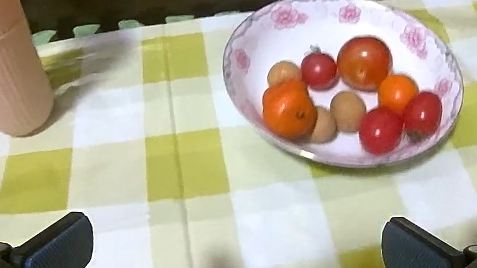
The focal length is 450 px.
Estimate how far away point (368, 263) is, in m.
0.262
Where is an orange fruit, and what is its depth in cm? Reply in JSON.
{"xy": [289, 113], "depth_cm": 28.1}
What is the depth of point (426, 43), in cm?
35.4
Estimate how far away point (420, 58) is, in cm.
35.8
